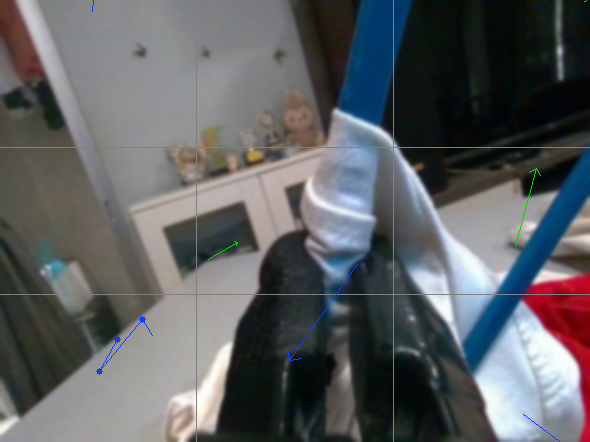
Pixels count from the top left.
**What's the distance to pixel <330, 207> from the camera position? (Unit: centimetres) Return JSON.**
{"result_cm": 7.5}

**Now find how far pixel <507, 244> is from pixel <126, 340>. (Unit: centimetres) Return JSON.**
{"result_cm": 63.1}

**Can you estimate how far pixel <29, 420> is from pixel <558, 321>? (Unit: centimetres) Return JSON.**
{"result_cm": 59.5}

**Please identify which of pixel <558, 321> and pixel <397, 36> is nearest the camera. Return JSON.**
{"result": "pixel <397, 36>"}

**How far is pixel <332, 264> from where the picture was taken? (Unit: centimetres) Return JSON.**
{"result_cm": 7.7}

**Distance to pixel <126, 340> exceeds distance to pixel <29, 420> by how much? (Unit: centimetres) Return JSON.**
{"result_cm": 15.5}

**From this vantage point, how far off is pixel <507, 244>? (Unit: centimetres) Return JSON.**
{"result_cm": 55.8}

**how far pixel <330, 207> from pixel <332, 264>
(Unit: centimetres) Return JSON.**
{"result_cm": 1.2}

